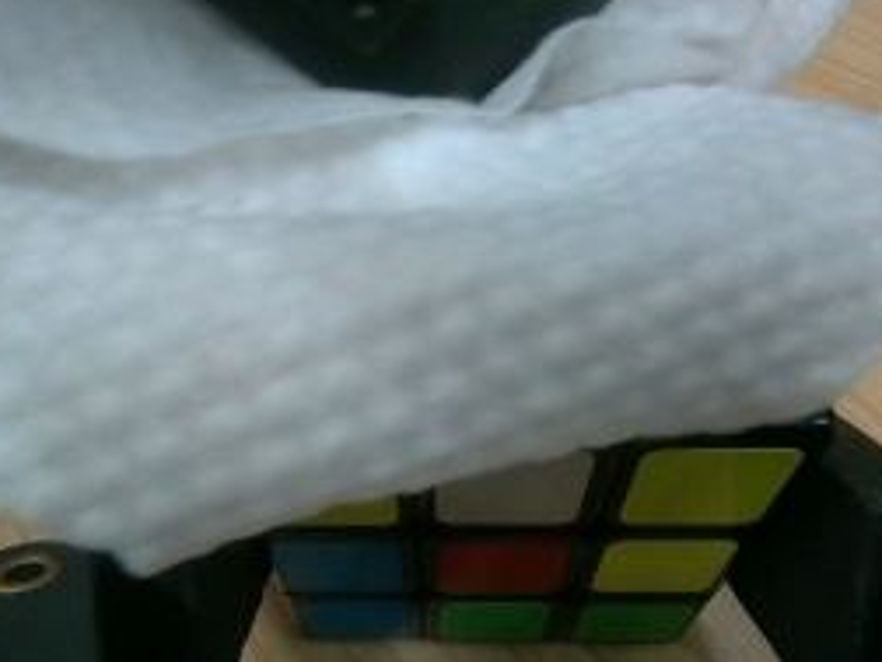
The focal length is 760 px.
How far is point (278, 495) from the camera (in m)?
0.057
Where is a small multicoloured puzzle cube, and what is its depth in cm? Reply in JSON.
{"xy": [533, 562], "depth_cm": 8.0}
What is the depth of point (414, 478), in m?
0.058
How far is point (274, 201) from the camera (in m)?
0.063
